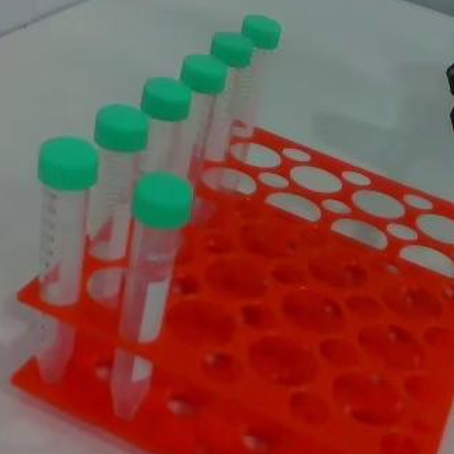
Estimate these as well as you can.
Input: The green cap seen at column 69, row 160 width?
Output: Something like 2.0 cm.
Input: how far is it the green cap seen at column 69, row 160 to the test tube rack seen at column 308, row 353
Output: Around 12.4 cm, point to point.
